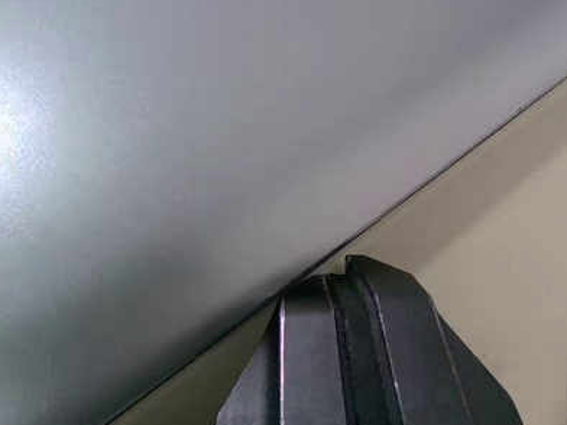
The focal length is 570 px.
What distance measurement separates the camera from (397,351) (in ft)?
0.222

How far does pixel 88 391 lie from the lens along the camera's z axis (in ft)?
0.258

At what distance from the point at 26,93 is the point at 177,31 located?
0.084 feet

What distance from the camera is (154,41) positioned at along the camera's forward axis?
0.092 meters

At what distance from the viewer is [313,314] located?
0.075 m

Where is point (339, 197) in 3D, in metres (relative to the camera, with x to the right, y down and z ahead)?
(0.009, -0.002, 0.092)

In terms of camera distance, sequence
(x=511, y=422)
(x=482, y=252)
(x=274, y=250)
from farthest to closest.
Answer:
1. (x=482, y=252)
2. (x=274, y=250)
3. (x=511, y=422)

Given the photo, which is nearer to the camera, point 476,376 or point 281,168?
point 476,376

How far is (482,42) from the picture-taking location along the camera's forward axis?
10.6cm

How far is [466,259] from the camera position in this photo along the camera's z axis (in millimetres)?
110

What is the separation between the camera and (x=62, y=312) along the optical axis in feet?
0.258

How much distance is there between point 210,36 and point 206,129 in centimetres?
1.7

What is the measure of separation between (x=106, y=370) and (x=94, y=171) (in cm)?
2.9

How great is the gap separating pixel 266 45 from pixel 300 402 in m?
0.060

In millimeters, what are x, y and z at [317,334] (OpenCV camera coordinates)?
(4, 15, 71)

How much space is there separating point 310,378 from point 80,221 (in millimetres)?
41

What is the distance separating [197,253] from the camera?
0.084 m

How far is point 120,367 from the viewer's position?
8.0 centimetres

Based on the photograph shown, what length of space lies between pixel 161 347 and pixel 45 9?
0.184ft

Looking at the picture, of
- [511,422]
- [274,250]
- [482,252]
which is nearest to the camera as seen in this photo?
[511,422]

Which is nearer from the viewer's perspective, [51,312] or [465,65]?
[51,312]

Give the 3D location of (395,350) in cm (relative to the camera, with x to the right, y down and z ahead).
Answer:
(1.4, 1.7, 6.8)
